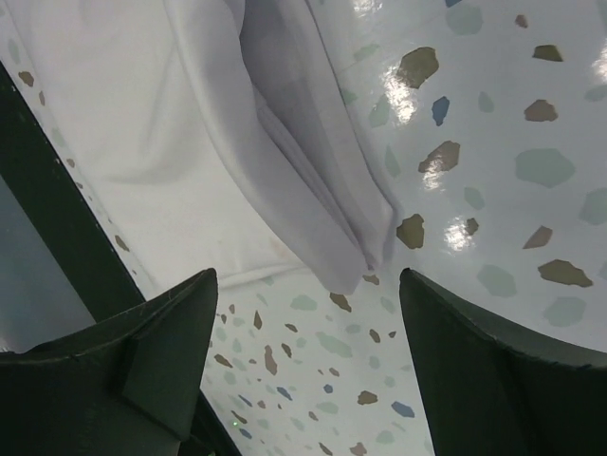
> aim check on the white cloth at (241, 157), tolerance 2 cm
no
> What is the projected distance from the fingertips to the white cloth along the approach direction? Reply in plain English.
Around 3.2 cm forward.
